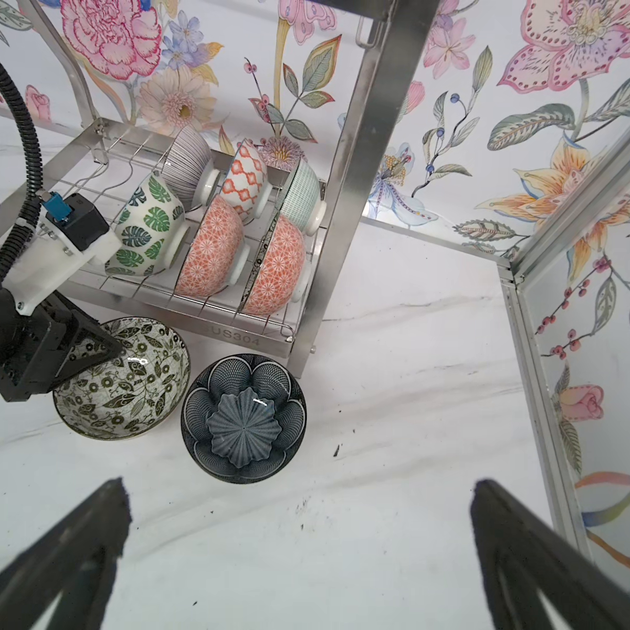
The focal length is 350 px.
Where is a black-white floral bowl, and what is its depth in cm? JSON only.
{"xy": [245, 405], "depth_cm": 36.9}
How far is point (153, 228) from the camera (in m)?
0.359
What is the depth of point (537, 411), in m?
0.469
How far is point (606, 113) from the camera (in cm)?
46.7
